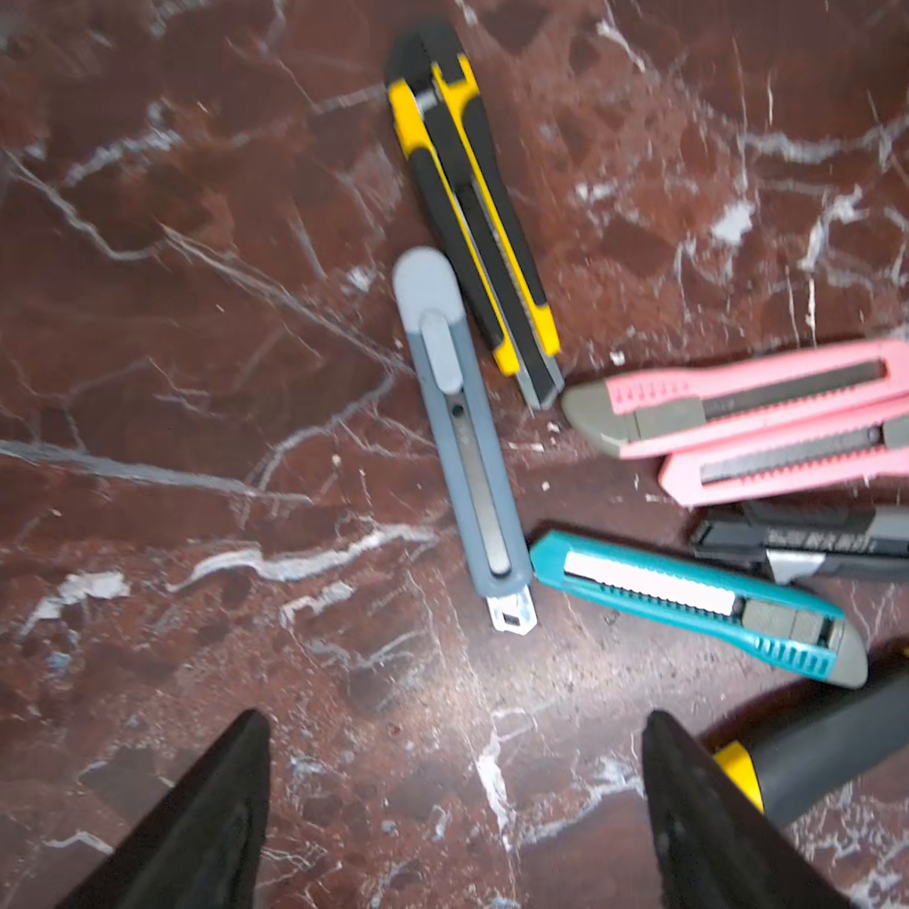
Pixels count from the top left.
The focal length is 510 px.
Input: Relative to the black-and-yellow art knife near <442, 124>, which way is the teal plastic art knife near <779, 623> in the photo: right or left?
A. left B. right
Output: B.
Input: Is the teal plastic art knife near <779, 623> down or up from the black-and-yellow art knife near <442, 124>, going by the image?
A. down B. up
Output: A.
